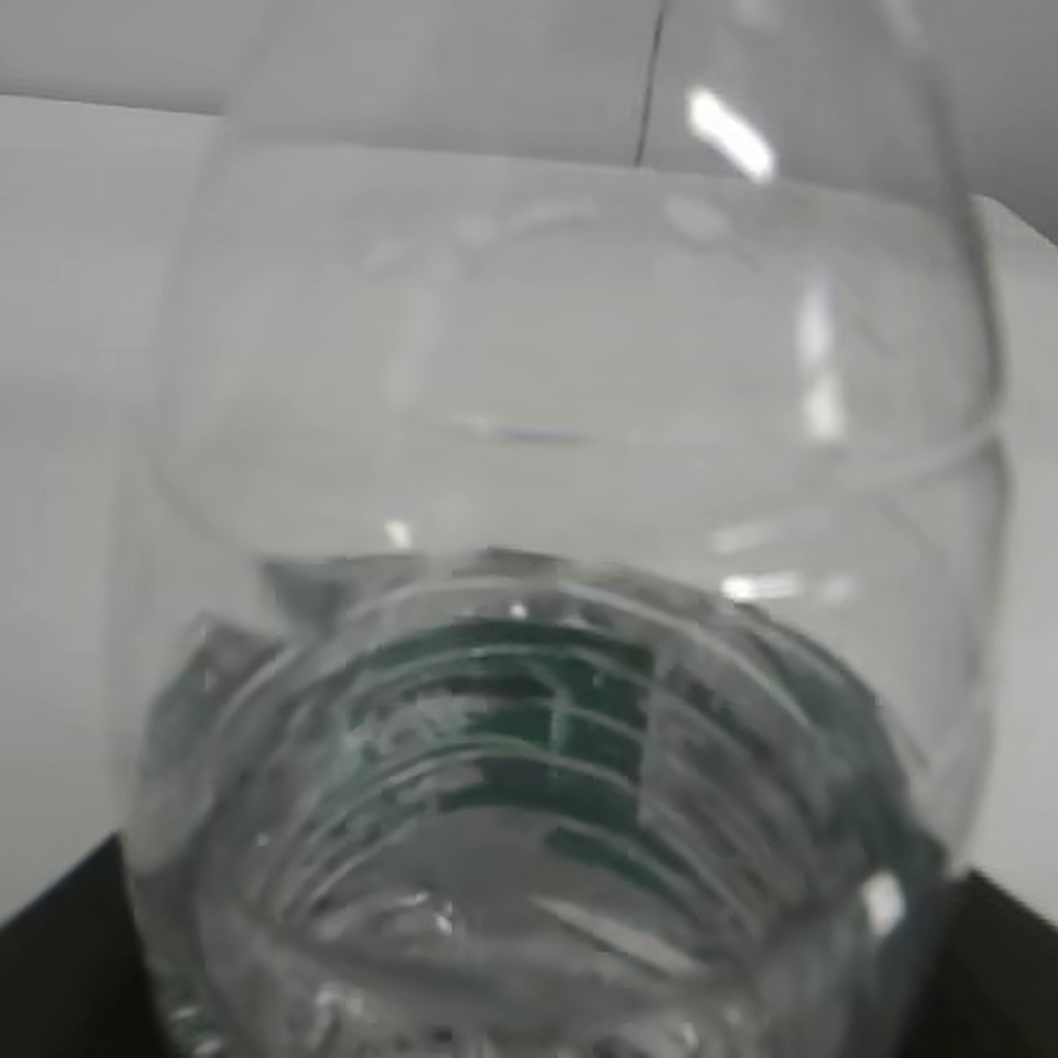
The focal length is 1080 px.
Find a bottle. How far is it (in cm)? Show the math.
Location: (563, 497)
Edge pixels: (117, 529), (1001, 529)
Size in pixels = 1001 − 117 = 884 px
True size ≈ 25.1 cm
Distance = focal length × true size ÷ size in pixels = 1080 × 25.1 ÷ 884 = 30.7 cm
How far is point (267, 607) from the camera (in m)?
0.257
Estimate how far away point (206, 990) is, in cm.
9.5
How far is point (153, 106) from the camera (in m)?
0.671
